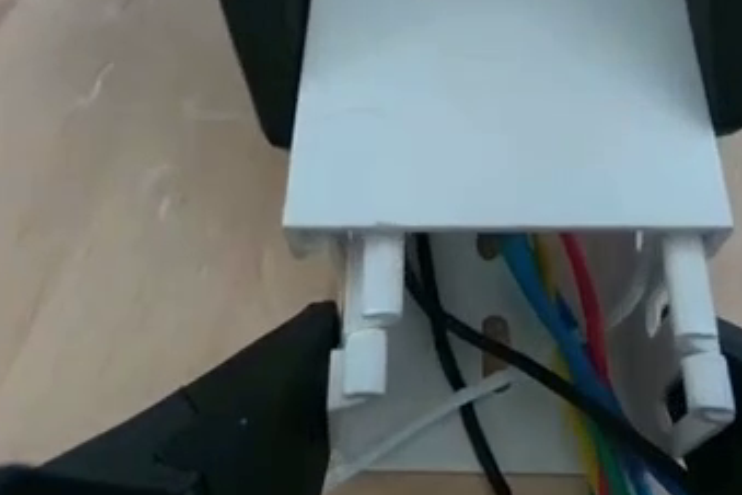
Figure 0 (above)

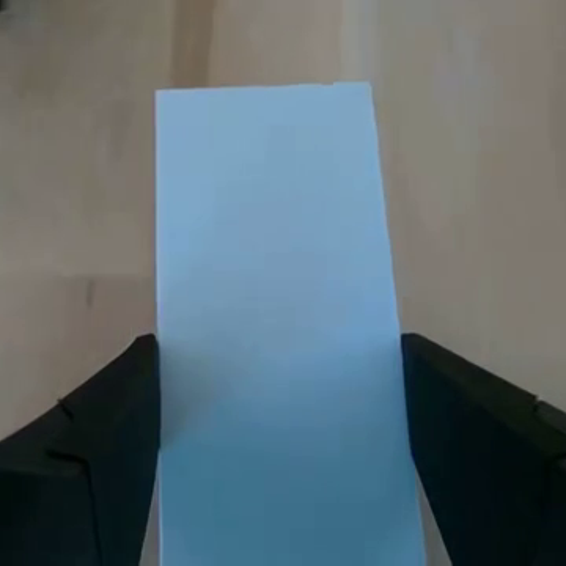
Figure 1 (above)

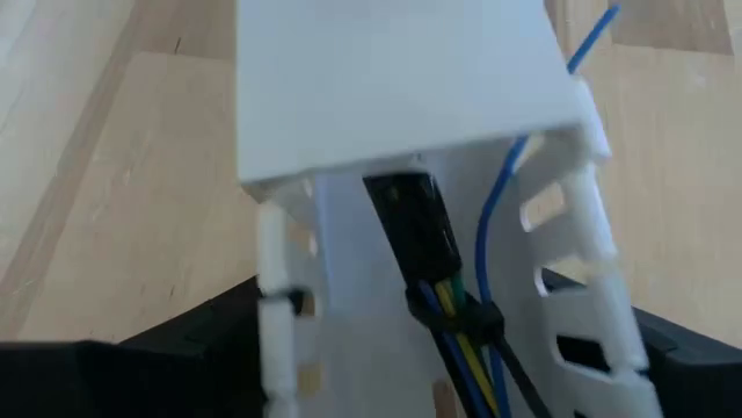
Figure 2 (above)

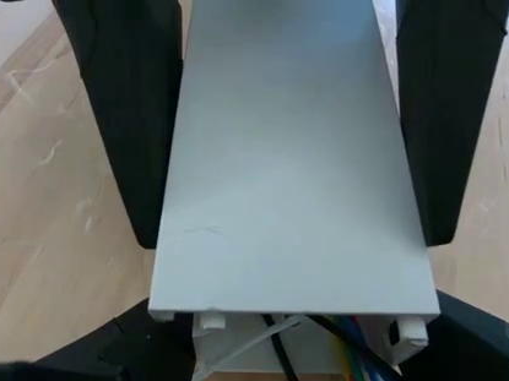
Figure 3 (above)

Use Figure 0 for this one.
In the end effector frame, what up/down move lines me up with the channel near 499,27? 48 millimetres up
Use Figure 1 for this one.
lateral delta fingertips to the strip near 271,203 3 millimetres left
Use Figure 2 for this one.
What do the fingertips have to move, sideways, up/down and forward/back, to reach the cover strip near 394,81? 6 millimetres left, 55 millimetres up, 27 millimetres back
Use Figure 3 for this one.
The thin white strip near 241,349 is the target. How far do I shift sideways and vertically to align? 11 millimetres left, 11 millimetres down
